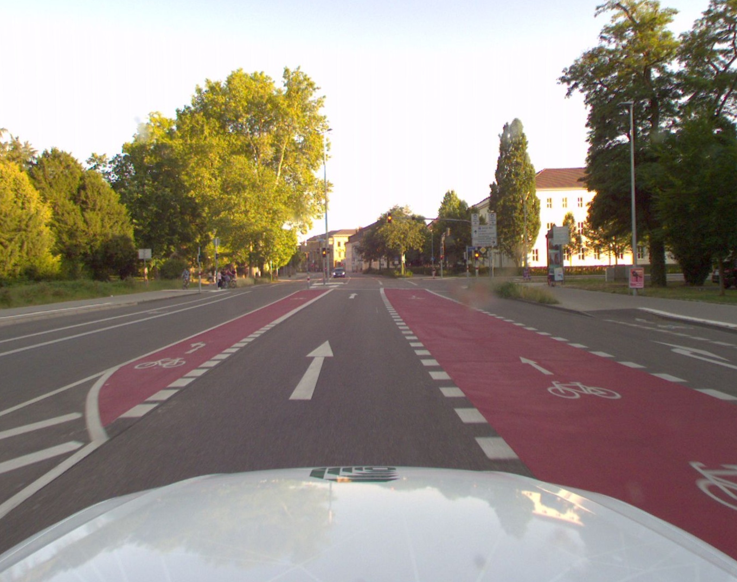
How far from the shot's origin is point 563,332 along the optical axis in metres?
12.3

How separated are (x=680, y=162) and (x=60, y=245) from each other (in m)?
55.9

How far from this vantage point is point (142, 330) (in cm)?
1354

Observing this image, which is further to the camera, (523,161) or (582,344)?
(523,161)

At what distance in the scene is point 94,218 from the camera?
2213 inches

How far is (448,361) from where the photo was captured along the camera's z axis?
27.5ft

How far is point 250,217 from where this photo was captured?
187 ft

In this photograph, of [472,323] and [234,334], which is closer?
[234,334]

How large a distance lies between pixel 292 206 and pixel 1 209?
34.3 metres

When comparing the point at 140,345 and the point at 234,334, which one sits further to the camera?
the point at 234,334

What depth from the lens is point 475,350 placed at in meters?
9.39

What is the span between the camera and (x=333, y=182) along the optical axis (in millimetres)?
70050

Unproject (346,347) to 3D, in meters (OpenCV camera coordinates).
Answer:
(-0.43, 1.02, 9.79)

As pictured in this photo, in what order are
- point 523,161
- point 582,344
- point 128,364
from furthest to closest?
point 523,161, point 582,344, point 128,364

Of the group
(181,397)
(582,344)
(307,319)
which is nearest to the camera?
(181,397)

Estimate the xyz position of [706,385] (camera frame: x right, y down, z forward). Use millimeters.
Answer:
(4242, 1162, 6900)

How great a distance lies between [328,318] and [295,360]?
6.66 meters

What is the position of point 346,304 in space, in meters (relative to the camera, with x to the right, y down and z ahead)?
(-0.96, 0.50, 21.37)

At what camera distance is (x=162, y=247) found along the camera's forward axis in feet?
250

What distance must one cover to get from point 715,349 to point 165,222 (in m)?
72.7

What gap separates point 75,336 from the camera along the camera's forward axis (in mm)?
12604

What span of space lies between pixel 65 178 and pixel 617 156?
56.4 metres

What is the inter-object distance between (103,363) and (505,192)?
68.9 metres
